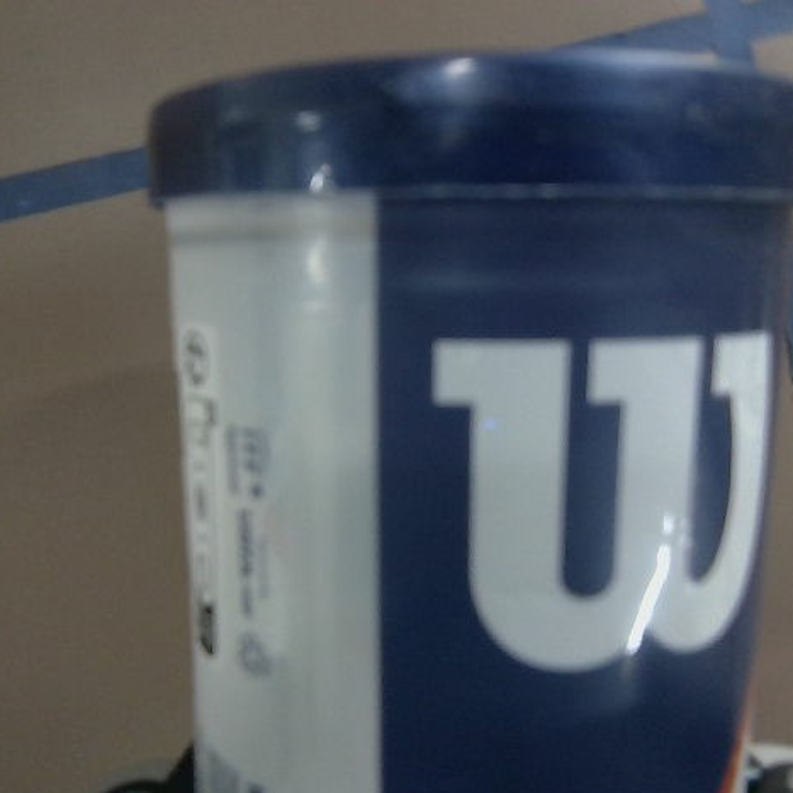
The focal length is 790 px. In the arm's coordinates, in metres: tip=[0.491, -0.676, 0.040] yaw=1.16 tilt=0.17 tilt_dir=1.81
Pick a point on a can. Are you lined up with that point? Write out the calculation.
Can: pixel (479, 284)
Spot straight below the gripper: (418, 645)
Gap right in the image ≈ -0.012 m (as if seen from straight overhead; perspective puts the point's pixel right of the landing spot)
Gap up in the image ≈ 0.070 m
Image right, in the arm's axes = (cos(yaw), sin(yaw)) = (cos(1.16), sin(1.16)) = (0.399, 0.917)
Image up, in the arm's axes = (-sin(yaw), cos(yaw)) = (-0.917, 0.399)
Move = gap right * image right + gap up * image up = -0.012 * (0.399, 0.917) + 0.070 * (-0.917, 0.399) = (-0.069, 0.017) m
Goal = tip + move = (0.491, -0.676) + (-0.069, 0.017) = (0.422, -0.659) m
Length of the move = sqrt((-0.069)^2 + 0.017^2) = 0.071 m
Lined up (within 0.02 m)? 0.071 >= 0.02, so no
